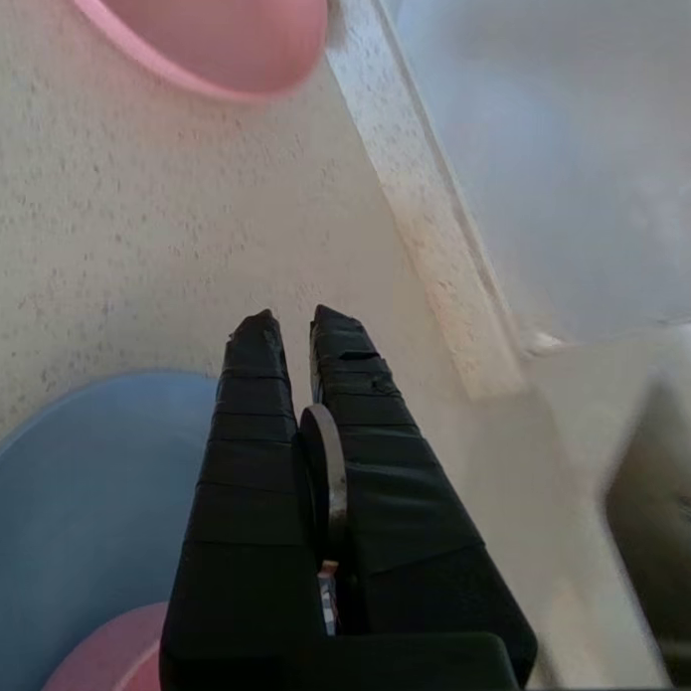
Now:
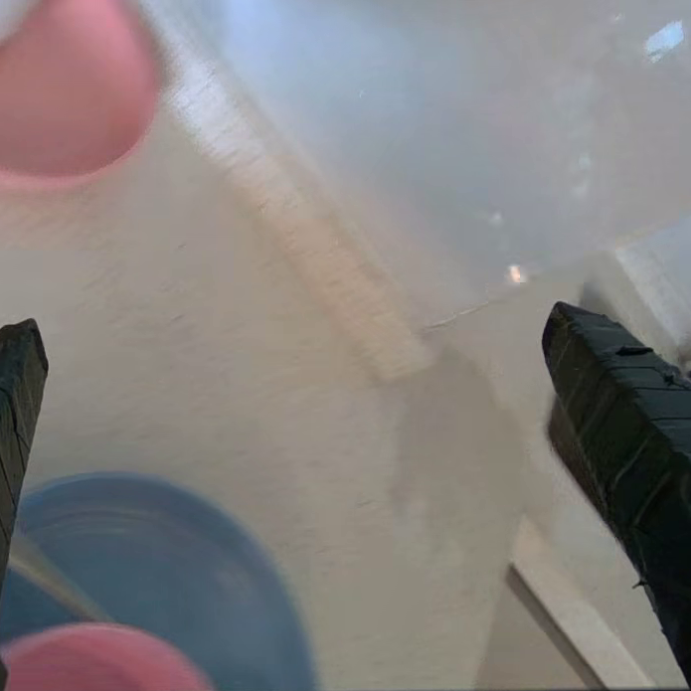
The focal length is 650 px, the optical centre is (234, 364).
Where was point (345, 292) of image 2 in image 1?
[453, 295]
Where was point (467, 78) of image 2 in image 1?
[656, 96]
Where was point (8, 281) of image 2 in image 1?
[149, 178]
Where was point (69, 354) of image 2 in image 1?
[189, 267]
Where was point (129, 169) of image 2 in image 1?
[281, 110]
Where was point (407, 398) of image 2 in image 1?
[485, 419]
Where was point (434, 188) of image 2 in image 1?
[583, 205]
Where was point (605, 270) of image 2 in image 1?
[681, 362]
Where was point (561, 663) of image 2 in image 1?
out of view
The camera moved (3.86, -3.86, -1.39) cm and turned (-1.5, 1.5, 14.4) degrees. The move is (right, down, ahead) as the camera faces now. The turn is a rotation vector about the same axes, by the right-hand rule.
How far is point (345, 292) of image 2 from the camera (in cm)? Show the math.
In image 1: (453, 295)
Lens distortion: small
With the camera's turn undone = (453, 295) rotated by (1.5, -1.5, -14.4) degrees = (409, 228)
Shift in x = 409 - 345 = 64 px
Pixels from centre = 409 - 234 = 175 px
Depth = (focal length · move right - pixels from centre · move ahead) / shift = (650 · 3.86 - 175 · (-1.39)) / 64 = (2509 - (-243.25)) / 64 = 2752.25 / 64 = 43.0 cm
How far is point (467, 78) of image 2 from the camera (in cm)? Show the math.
In image 1: (656, 96)
Lens distortion: small
With the camera's turn undone = (656, 96) rotated by (1.5, -1.5, -14.4) degrees = (556, -15)
Shift in y = -15 - 78 = -93 px
Pixels from centre = -15 - 364 = -379 px
Depth = (focal length · move down - pixels from centre · move ahead) / shift = (650 · (-3.86) - (-379) · (-1.39)) / (-93) = (-2509 - 526.81) / (-93) = -3035.81 / (-93) = 32.6 cm
